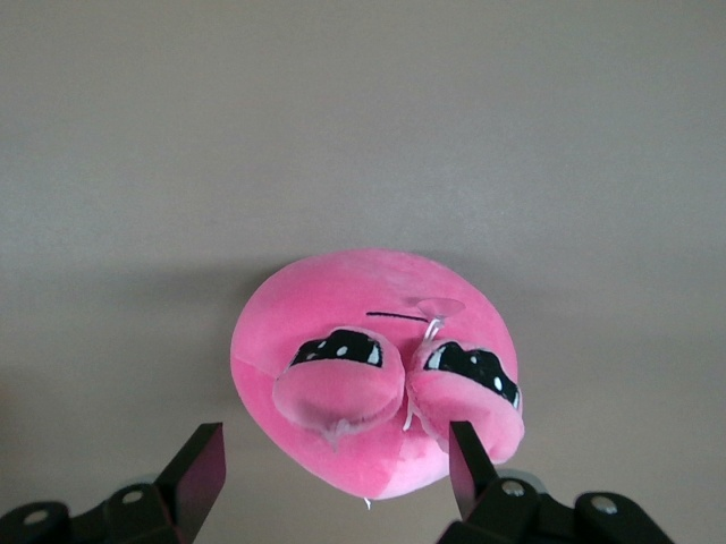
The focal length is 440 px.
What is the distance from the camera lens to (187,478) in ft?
0.394

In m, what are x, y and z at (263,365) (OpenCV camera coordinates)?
(-0.058, 0.052, 0.250)

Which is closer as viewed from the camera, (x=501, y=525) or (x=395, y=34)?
(x=501, y=525)

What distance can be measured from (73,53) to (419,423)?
378 millimetres

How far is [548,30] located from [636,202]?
0.514ft

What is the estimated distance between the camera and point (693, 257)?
36.2 cm

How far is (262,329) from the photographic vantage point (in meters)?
0.254

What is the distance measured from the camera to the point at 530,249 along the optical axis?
359 millimetres

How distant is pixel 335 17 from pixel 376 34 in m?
0.035

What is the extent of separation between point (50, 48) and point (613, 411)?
1.792 ft

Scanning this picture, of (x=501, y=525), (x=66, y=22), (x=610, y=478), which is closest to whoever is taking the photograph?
(x=501, y=525)

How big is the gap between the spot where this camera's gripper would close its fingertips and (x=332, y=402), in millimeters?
16

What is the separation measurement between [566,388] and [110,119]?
43.4 cm

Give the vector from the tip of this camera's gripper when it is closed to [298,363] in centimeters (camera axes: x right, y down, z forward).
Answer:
(-1.9, -2.0, 3.2)

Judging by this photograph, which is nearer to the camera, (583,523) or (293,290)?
(583,523)

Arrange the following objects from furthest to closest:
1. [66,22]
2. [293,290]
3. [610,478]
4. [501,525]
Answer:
[610,478], [66,22], [293,290], [501,525]

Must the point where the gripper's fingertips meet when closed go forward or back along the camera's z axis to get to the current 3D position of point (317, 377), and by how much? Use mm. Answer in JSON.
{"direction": "forward", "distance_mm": 20}

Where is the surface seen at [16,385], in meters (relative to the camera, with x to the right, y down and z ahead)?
(-0.290, 0.093, 0.361)

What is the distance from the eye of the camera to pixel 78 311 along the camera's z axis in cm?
35.8

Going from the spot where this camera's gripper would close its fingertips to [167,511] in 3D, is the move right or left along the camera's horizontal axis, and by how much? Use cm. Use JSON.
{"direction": "left", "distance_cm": 3.9}

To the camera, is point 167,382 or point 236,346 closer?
point 236,346

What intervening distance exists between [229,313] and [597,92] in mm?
348

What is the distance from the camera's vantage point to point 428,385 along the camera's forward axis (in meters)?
0.191

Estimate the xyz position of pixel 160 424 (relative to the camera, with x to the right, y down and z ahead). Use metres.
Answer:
(-0.172, 0.127, 0.366)

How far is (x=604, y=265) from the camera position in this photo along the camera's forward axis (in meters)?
0.361

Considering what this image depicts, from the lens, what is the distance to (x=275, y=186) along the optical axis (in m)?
0.353

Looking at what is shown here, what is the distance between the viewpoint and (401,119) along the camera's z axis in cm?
35.0
